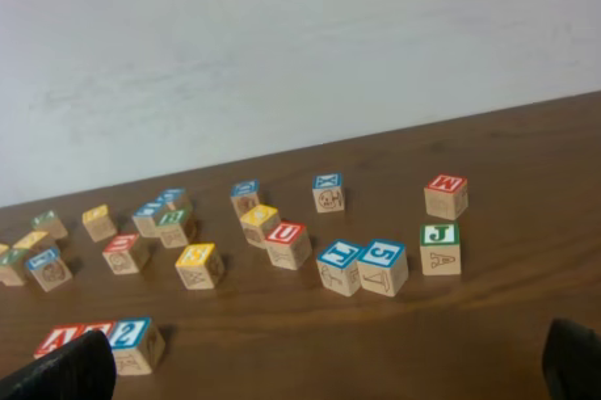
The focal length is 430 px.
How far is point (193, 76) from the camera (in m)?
0.576
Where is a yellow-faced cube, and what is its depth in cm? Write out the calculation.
Location: (260, 220)
Opposite edges: (248, 240), (268, 206)
Apparent size = √((268 − 248)² + (240 − 206)²) = 39 px
Real size ≈ 4.0 cm
Depth = focal length × real size / apparent size = 430 × 4.0 / 39 = 44.1 cm
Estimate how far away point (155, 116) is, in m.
0.606
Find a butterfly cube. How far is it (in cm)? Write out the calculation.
Location: (126, 252)
Opposite edges: (124, 234), (128, 273)
Apparent size = √((128 − 124)² + (273 − 234)²) = 39 px
Real size ≈ 4.1 cm
Depth = focal length × real size / apparent size = 430 × 4.1 / 39 = 45.2 cm
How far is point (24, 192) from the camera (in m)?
0.678
